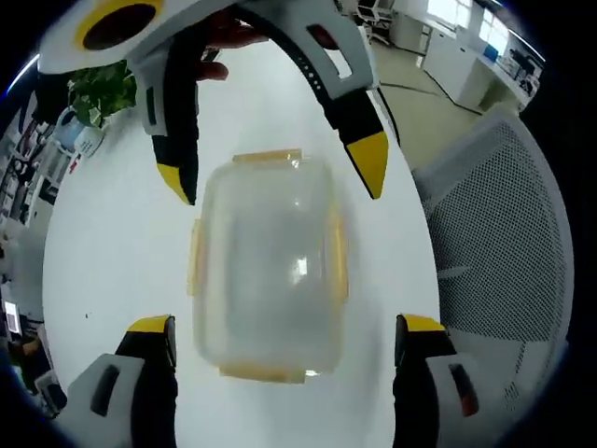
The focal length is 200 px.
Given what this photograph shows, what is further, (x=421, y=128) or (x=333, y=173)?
(x=421, y=128)

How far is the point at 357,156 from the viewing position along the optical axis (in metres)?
0.093

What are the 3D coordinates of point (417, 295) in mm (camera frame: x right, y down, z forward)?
(136, 77, 177)

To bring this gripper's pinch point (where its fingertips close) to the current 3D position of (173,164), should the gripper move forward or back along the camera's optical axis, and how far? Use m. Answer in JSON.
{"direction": "back", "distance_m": 0.023}

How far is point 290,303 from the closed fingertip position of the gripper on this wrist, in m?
0.074

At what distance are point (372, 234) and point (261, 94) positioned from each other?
31.0 centimetres

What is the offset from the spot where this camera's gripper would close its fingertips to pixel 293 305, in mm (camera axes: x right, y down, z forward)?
(2, 31, 67)

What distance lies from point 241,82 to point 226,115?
11.9 cm

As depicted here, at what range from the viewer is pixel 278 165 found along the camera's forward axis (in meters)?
0.246

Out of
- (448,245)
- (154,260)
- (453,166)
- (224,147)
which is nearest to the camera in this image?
(453,166)

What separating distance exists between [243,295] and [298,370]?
0.335 ft

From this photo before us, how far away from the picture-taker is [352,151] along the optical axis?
0.301 feet

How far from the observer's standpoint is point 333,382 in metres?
0.159

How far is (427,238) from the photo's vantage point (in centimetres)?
19.5

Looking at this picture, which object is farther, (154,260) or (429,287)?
(154,260)

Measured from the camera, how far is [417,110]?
4.093 ft

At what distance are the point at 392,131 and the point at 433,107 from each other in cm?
180.3

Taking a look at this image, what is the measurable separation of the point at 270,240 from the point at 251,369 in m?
0.150

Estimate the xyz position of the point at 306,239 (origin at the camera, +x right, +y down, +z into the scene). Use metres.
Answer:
(0.014, 0.015, 0.212)

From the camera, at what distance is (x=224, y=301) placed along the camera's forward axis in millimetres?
200

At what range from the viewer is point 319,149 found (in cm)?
24.8

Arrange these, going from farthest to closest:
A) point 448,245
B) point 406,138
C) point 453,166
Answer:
point 406,138 > point 448,245 > point 453,166

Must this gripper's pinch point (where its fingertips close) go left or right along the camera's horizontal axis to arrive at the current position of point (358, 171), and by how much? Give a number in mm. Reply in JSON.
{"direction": "right", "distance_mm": 38}

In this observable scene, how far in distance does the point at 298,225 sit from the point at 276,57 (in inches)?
17.90

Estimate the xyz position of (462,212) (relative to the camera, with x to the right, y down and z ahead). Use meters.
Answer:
(0.206, -0.016, 0.175)

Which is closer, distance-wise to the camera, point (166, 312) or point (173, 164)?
point (173, 164)

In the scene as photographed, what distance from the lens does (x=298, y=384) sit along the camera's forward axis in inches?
6.38
